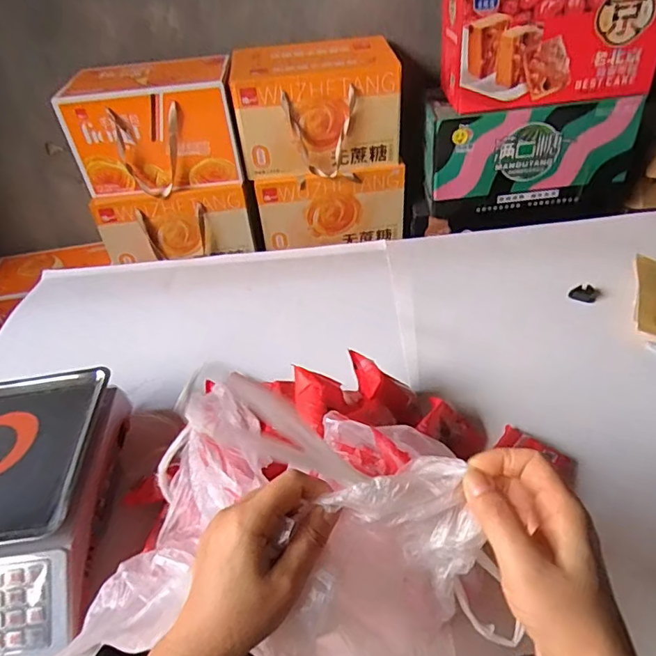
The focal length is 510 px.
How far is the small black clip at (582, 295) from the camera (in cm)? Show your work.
Edges: (570, 290), (598, 297)
Real size ≈ 5.1 cm
Apparent size = √((598 - 570)² + (297 - 290)²) = 29 px
Depth = focal length · real size / apparent size = 510 · 5.1 / 29 = 89.7 cm
